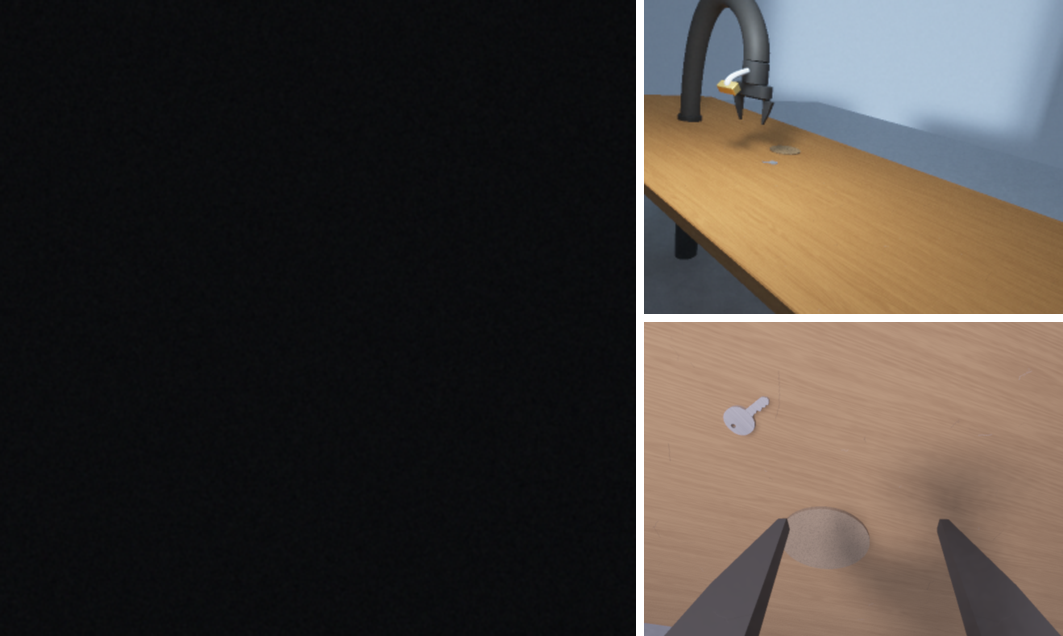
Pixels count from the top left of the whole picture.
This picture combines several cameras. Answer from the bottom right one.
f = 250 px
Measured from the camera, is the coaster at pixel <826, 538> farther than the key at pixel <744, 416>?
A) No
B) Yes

B

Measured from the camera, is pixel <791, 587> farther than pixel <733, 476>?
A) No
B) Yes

B

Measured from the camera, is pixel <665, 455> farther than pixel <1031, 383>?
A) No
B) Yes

B

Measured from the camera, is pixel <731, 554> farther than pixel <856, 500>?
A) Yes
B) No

A

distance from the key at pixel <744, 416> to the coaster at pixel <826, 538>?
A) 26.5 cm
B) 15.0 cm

B

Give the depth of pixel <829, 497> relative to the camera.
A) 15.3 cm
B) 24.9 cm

B

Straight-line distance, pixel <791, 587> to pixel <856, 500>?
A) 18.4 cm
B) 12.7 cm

A

